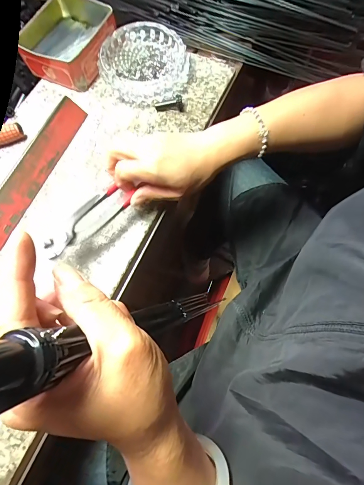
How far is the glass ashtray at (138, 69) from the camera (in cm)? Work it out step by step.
Endpoints: (98, 64), (189, 64)
Actual span ~ 12.9 cm
Span in pixels = 189 - 98 = 91 px
Focal length ~ 290 px
Distance = focal length * actual span / span in pixels = 290 * 12.9 / 91 = 41.1 cm
